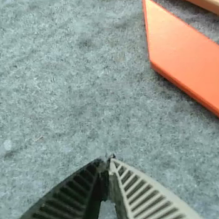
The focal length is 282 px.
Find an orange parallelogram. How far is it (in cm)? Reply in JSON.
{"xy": [190, 59], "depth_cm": 13.0}
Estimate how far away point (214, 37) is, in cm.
13.9
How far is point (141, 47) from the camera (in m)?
0.145
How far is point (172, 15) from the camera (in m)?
0.135
